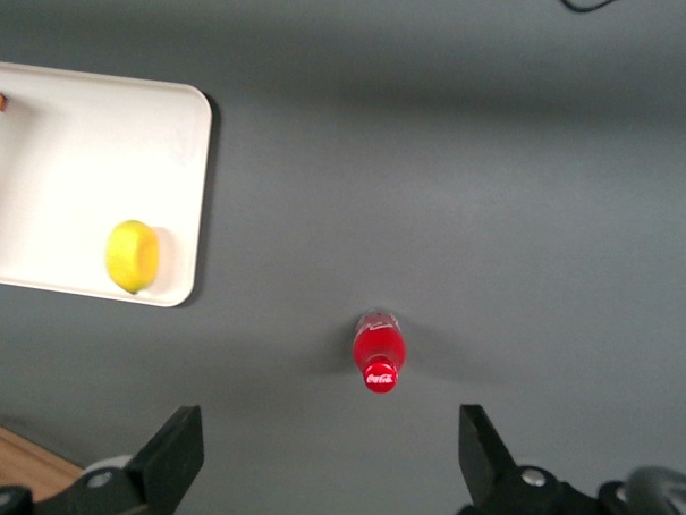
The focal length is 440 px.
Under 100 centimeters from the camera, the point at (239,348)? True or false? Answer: True
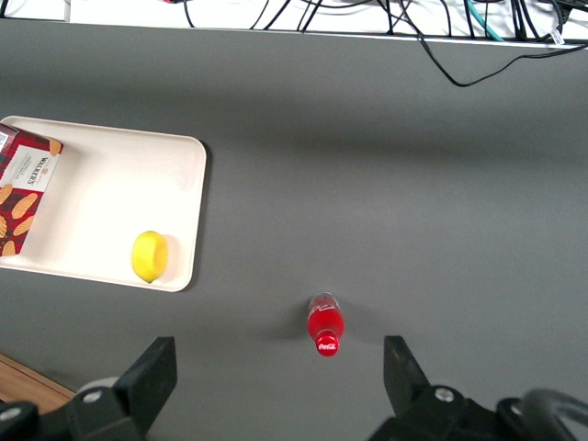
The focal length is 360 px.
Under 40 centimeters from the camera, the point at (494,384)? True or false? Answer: False
